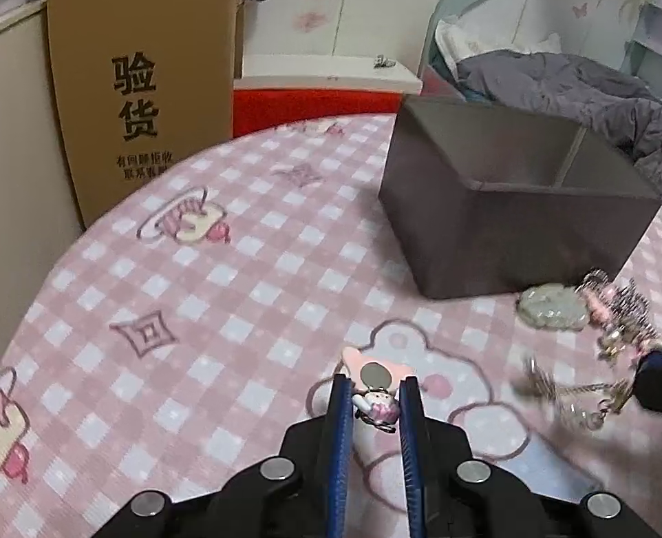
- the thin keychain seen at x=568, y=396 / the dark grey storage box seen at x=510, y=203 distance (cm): 9.3
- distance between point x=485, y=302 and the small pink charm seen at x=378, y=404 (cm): 11.0
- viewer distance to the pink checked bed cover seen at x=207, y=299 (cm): 19.0
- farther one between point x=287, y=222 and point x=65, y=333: point x=287, y=222
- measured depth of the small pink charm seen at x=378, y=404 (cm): 12.2
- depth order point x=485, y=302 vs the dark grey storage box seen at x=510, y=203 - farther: point x=485, y=302
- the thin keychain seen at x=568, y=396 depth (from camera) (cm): 16.8
